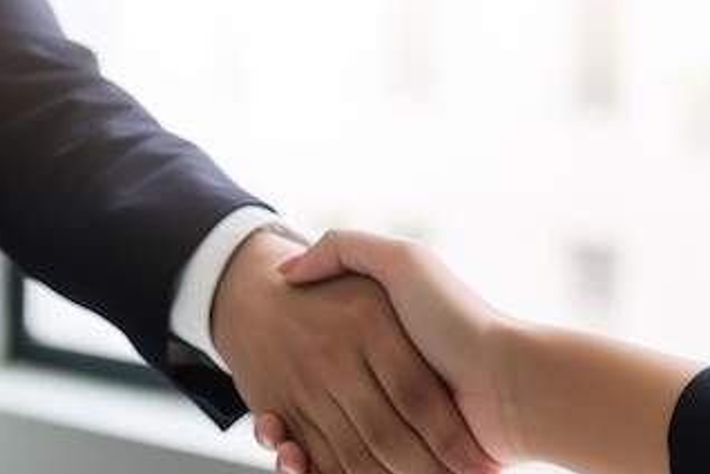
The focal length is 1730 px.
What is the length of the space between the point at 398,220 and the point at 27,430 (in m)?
0.66

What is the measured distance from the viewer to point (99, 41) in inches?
116

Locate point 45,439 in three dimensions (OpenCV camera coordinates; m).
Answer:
(-0.47, 0.31, 2.63)

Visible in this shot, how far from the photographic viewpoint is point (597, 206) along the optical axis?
2.48 m

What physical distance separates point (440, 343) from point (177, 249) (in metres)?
0.22

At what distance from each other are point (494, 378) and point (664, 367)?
0.18 metres

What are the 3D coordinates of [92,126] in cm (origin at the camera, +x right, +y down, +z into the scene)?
(-22, -9, 146)

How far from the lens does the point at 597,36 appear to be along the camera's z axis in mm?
2433

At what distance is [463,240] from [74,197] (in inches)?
47.6

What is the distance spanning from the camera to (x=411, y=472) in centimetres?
139

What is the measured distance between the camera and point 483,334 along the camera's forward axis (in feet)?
4.37

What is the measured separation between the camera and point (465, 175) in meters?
2.56

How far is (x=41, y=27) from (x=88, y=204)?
0.22 metres

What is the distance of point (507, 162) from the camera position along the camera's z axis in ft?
8.30

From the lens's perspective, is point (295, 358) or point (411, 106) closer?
point (295, 358)

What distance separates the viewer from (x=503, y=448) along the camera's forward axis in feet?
4.43

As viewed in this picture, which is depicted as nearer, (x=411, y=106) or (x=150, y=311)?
(x=150, y=311)

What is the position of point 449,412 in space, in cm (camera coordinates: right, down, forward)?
(8, 14, 138)

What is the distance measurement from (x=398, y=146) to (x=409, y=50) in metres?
0.15

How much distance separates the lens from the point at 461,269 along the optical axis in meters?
2.58

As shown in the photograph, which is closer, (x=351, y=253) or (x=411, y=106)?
(x=351, y=253)
